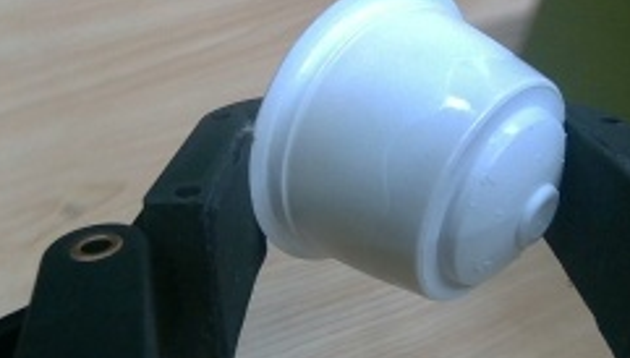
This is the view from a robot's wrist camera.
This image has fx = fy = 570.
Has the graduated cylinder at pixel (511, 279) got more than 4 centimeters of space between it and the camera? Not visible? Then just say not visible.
not visible

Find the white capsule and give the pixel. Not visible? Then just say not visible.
(409, 139)

